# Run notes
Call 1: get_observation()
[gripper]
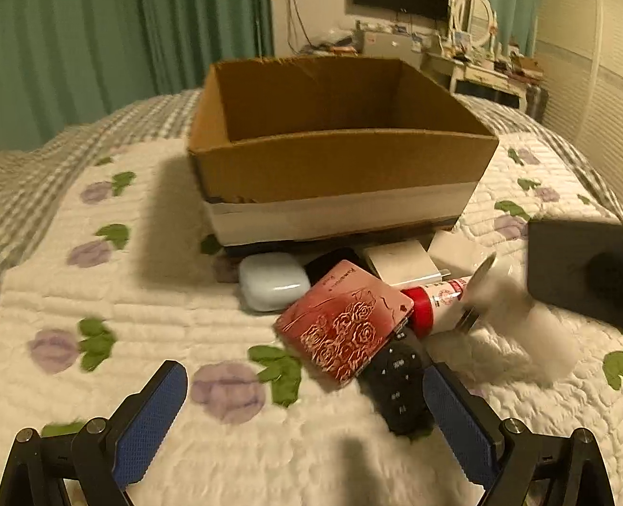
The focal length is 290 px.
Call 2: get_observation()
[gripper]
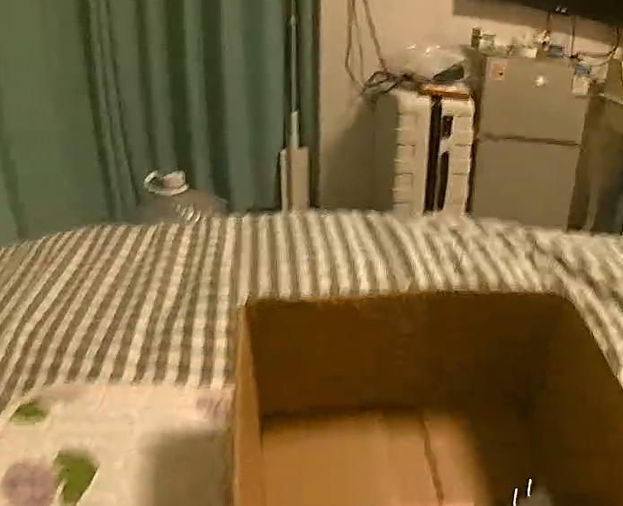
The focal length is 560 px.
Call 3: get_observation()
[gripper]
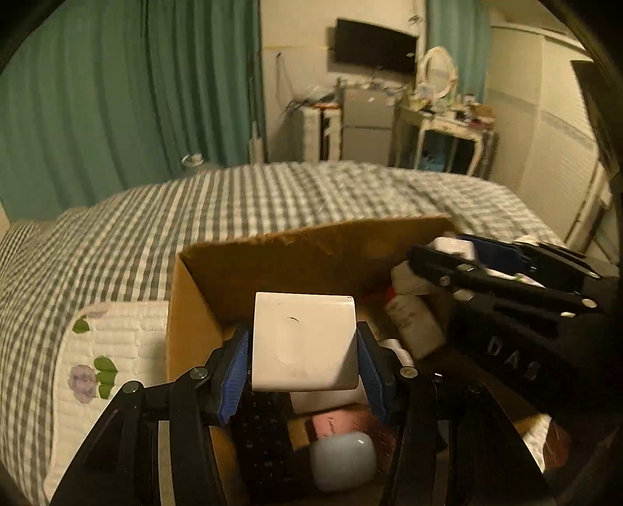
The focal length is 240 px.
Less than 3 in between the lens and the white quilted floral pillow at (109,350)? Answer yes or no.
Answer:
no
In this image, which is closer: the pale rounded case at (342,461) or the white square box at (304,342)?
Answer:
the white square box
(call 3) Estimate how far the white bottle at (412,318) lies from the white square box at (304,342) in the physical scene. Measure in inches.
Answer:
5.7 in
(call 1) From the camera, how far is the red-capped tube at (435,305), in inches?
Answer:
7.1 in
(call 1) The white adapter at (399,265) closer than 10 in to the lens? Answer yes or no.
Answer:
yes
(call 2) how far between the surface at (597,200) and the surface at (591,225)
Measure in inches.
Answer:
5.4 in
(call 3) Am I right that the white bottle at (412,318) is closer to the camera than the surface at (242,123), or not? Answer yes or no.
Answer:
yes
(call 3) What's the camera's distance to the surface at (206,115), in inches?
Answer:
62.7 in
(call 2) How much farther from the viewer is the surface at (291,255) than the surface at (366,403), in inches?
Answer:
6.8 in
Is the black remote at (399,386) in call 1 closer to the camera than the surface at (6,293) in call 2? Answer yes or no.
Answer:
yes
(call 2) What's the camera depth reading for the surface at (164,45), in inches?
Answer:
84.0 in
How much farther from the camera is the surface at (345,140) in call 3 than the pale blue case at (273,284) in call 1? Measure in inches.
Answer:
52.6 in
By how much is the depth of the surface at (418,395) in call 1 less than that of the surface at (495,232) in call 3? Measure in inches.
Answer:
6.3 in
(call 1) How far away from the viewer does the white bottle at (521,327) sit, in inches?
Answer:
5.6 in
